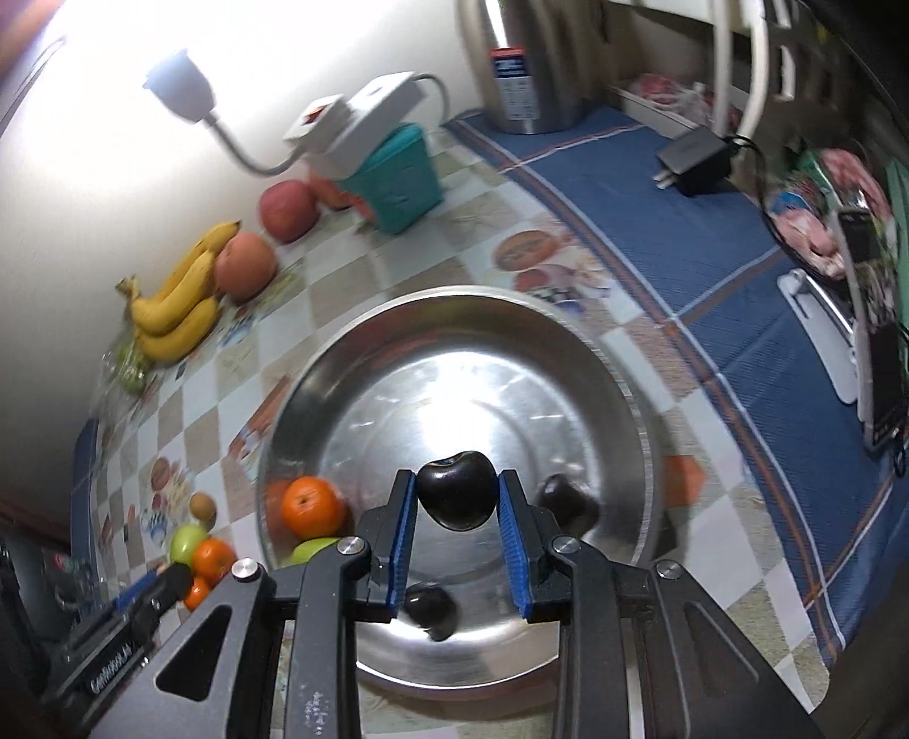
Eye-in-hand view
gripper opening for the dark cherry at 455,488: 28 mm
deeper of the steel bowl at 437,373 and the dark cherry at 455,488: The steel bowl
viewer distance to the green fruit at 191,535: 213 mm
